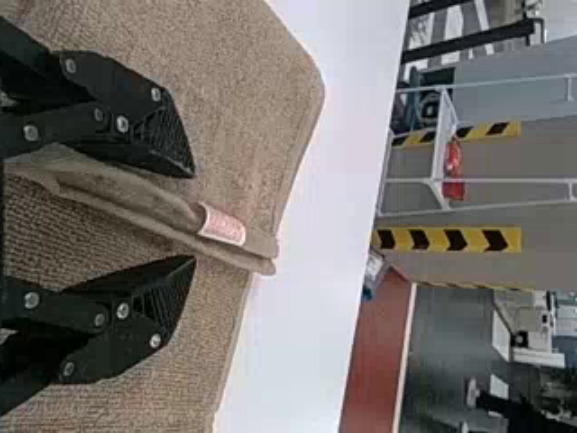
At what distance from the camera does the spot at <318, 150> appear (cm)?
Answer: Roughly 33.8 centimeters.
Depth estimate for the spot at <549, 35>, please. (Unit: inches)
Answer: Its depth is about 301.7 inches.
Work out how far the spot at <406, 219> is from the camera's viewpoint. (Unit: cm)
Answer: Roughly 206.5 centimeters from the viewpoint.
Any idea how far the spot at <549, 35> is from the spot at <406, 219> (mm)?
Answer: It comes to 8361 millimeters.
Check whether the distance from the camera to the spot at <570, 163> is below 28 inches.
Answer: No.
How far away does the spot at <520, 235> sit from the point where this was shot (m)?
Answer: 1.713 meters, roughly.
